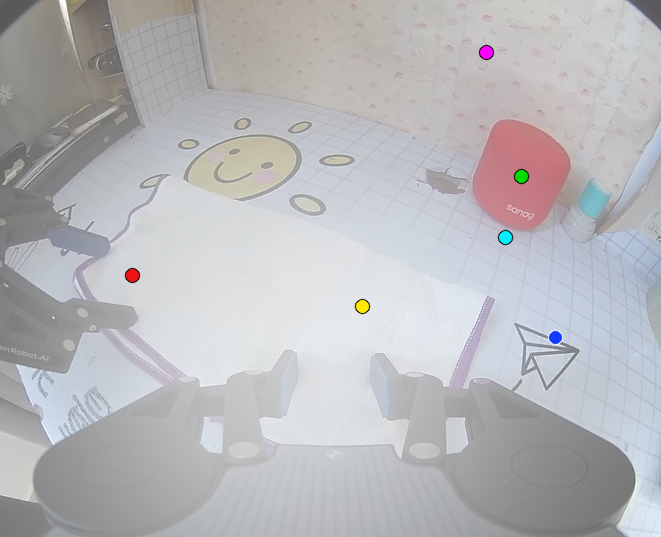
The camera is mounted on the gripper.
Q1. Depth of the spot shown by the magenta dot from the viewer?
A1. 19.6 centimetres

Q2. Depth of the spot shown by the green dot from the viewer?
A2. 19.4 centimetres

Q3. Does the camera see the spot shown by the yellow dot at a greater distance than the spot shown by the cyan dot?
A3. no

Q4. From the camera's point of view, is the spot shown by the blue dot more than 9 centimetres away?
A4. yes

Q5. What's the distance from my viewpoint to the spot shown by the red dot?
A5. 19.9 centimetres

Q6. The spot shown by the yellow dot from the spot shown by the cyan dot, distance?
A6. 14.7 centimetres

